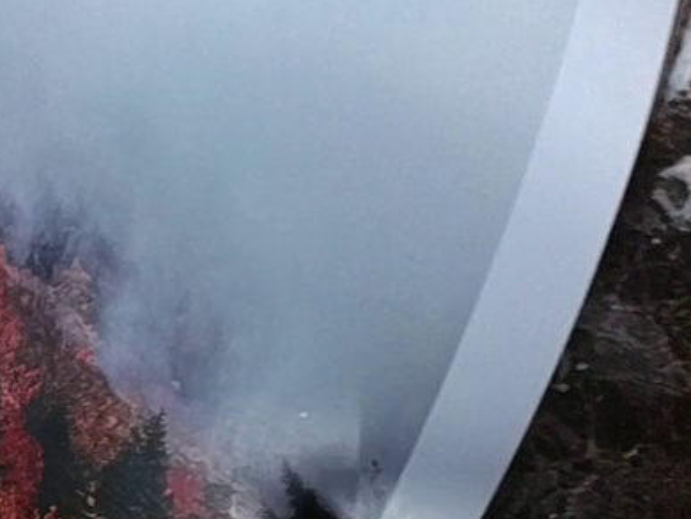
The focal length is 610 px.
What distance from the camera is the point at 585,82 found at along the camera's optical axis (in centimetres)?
9.2

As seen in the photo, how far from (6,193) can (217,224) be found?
78 millimetres

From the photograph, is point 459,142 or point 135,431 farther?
point 135,431

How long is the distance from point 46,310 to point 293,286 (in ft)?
0.242

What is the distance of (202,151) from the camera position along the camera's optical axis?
12.3cm

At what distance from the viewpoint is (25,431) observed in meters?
0.146

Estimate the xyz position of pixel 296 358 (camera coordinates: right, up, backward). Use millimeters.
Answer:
(-9, -18, -112)

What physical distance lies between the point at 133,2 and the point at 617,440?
14.1 centimetres

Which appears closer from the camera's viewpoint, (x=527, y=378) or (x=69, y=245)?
(x=527, y=378)

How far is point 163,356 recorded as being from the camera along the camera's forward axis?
0.126m

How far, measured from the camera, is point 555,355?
9.1 cm

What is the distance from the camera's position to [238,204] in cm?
11.9

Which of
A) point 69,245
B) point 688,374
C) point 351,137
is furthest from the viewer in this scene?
point 69,245

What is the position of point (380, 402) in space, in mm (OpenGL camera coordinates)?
(6, -25, -105)

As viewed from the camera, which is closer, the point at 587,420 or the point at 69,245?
the point at 587,420

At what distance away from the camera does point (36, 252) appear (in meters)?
0.146

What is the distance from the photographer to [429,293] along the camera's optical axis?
102 millimetres

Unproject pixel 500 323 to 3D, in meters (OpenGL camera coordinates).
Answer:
(0.025, -0.010, -0.096)

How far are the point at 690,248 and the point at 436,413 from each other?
0.166 ft

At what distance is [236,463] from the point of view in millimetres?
117

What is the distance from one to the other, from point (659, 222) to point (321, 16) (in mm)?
73

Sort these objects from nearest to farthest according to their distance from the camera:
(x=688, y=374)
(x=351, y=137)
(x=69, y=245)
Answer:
(x=688, y=374), (x=351, y=137), (x=69, y=245)
